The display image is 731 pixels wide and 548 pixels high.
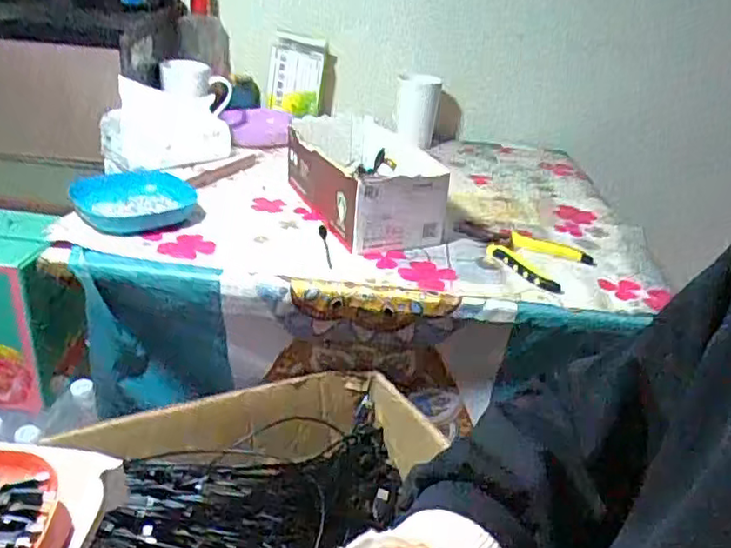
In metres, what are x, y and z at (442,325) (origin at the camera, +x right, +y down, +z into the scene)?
(0.086, 0.058, 0.717)

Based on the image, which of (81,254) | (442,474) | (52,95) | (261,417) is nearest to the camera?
(442,474)

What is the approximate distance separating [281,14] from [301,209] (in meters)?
0.342

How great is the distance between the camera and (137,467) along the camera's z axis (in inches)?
25.16

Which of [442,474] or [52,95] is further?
[52,95]

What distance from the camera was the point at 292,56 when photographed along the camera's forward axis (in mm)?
1056

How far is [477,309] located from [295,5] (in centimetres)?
53.7

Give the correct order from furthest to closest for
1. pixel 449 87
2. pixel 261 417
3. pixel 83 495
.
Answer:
pixel 449 87, pixel 261 417, pixel 83 495

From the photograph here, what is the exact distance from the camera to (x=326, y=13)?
0.934 m

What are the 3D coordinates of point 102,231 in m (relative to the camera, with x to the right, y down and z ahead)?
(-0.301, -0.048, 0.732)

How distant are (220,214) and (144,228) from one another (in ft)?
0.338

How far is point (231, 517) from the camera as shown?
0.625m

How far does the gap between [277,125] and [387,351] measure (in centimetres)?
50.9

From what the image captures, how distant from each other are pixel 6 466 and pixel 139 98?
0.555 metres

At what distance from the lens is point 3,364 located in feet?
2.838

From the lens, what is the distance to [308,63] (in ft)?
3.532

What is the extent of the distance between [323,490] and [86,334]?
32.4cm

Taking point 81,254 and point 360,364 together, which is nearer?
point 81,254

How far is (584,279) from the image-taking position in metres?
0.761

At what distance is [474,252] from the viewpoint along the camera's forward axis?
31.03 inches

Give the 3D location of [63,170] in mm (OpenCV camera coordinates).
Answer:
(-428, -148, 909)

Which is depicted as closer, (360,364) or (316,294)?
(316,294)

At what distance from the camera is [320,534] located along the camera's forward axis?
2.101 feet
